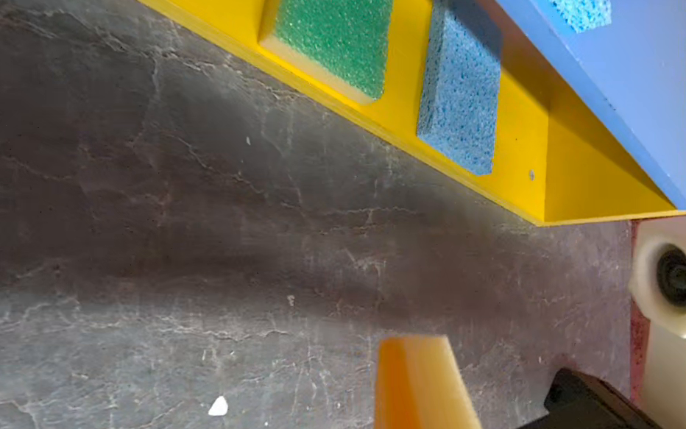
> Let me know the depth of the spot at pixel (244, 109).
10.6 inches
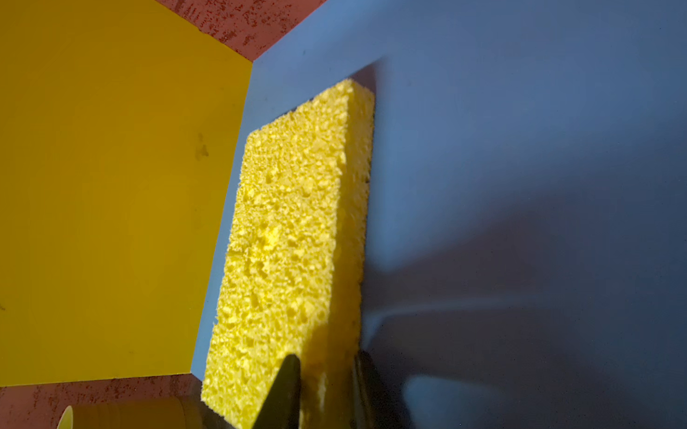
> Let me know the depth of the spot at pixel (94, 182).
6.0 inches
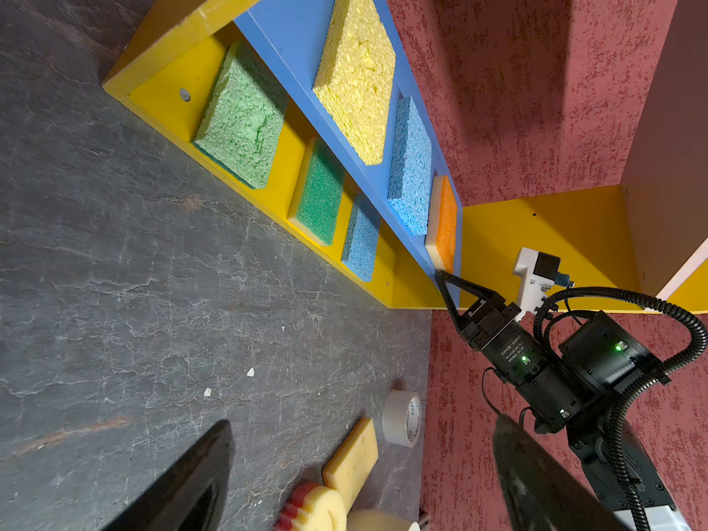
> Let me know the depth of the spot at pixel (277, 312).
14.0 inches
